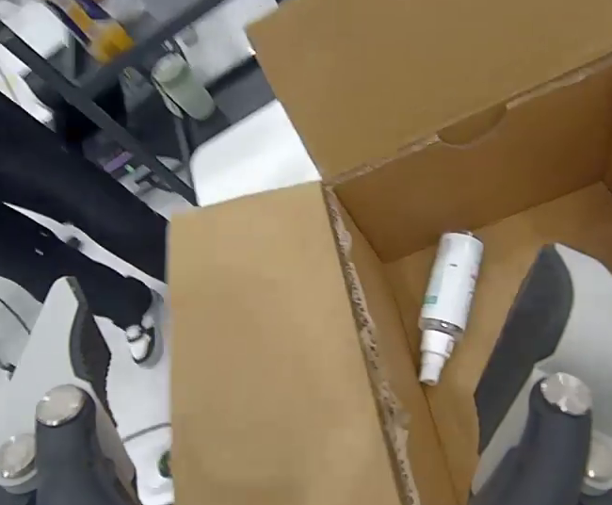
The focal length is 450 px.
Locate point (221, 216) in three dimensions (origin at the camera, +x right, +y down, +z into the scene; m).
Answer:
(-0.063, -0.021, 0.333)

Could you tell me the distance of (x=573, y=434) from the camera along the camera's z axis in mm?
68

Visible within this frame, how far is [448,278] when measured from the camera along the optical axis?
1.277 ft

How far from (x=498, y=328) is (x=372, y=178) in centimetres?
17.0

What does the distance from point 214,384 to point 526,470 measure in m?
0.227

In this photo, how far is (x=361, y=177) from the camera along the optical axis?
0.359m

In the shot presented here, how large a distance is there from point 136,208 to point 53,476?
3.769 feet

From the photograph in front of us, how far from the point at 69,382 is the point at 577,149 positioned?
0.405 m

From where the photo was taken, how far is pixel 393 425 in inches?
10.30

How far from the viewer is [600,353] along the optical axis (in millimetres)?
76

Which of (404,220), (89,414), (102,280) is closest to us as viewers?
(89,414)

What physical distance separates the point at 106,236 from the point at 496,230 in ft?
3.139

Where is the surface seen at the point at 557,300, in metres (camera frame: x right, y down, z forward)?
(0.047, 0.010, 0.084)

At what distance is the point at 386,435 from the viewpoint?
24.7cm

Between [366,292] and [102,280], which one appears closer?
[366,292]

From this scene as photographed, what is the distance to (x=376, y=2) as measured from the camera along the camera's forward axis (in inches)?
10.42

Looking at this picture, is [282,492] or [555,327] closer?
[555,327]

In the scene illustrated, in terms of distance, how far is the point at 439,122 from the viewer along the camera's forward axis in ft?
1.093

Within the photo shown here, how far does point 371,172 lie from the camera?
35.7 cm

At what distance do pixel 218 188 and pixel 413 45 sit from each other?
38.6 centimetres

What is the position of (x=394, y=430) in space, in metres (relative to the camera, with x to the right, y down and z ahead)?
(0.049, 0.104, 0.259)

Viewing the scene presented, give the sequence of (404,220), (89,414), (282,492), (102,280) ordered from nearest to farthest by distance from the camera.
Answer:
(89,414)
(282,492)
(404,220)
(102,280)

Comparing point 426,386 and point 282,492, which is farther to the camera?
point 426,386
